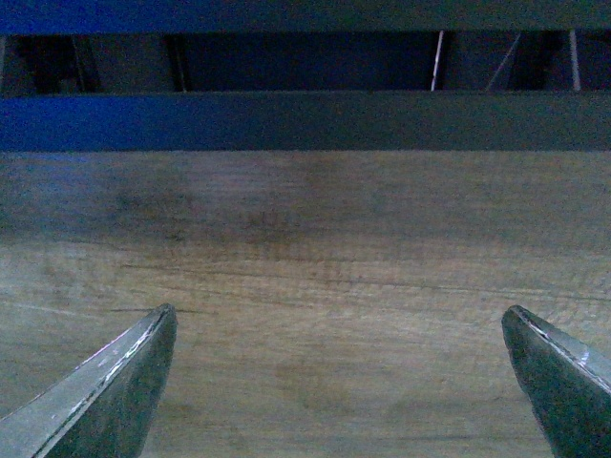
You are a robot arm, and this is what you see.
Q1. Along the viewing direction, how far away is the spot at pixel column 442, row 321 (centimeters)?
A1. Depth: 23.0 centimeters.

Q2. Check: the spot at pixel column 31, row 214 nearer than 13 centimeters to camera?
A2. No.

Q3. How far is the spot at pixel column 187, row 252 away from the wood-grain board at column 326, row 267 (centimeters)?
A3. It comes to 7.9 centimeters.

